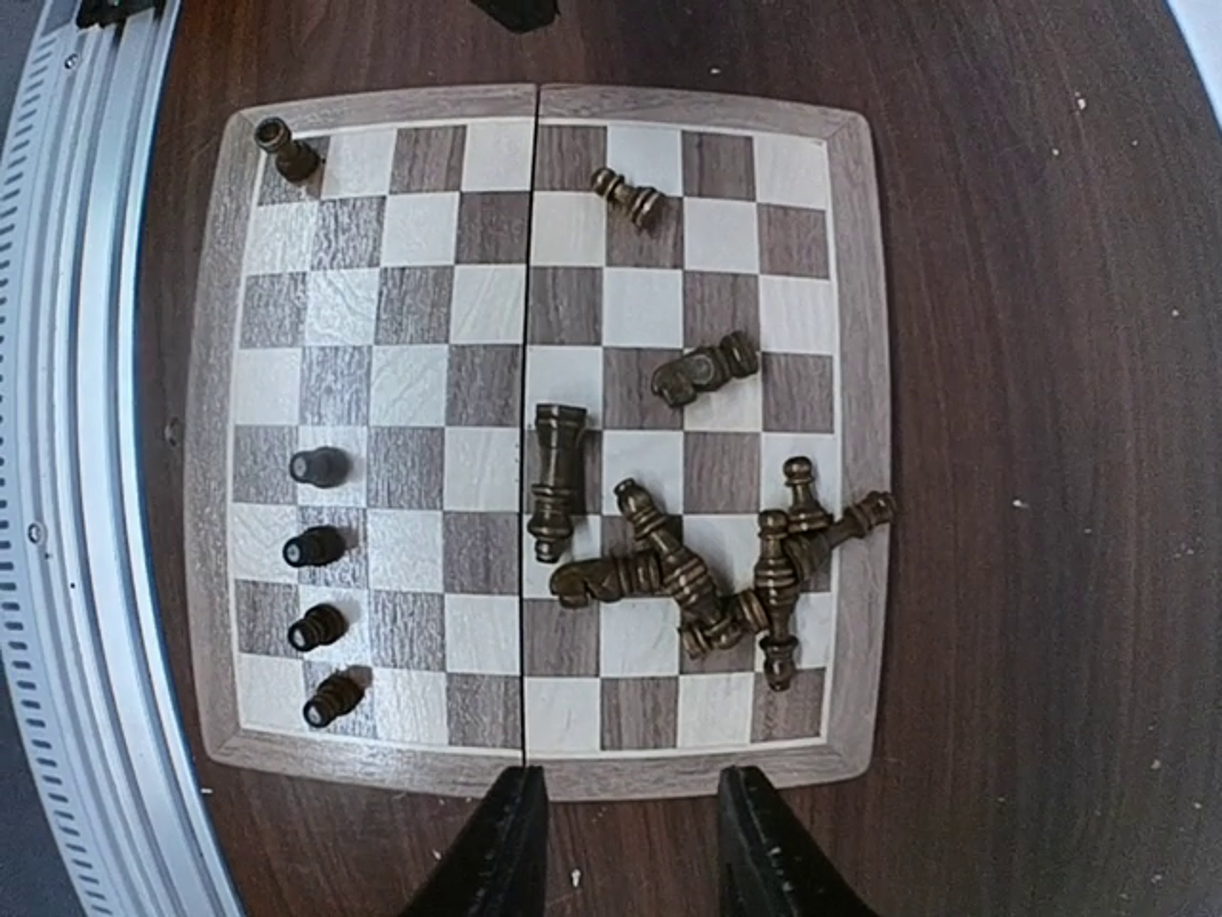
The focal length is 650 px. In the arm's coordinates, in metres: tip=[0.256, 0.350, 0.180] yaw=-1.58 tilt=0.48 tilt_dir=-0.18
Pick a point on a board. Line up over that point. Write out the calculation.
Board: pixel (854, 383)
Spot straight below the gripper: (596, 627)
Gap right in the image ≈ 0.102 m
Gap up in the image ≈ 0.090 m
Image right, in the arm's axes = (cos(yaw), sin(yaw)) = (cos(-1.58), sin(-1.58)) = (-0.009, -1.000)
Image up, in the arm's axes = (-sin(yaw), cos(yaw)) = (1.000, -0.009)
Move = gap right × image right + gap up × image up = 0.102 × (-0.009, -1.000) + 0.090 × (1.000, -0.009) = (0.089, -0.103) m
New position = tip + move = (0.256, 0.350) + (0.089, -0.103) = (0.345, 0.247) m
Distance to move = √(0.089² + (-0.103)²) = 0.136 m
Lined up to begin with (within 0.02 m)? 0.136 ≥ 0.02, so no
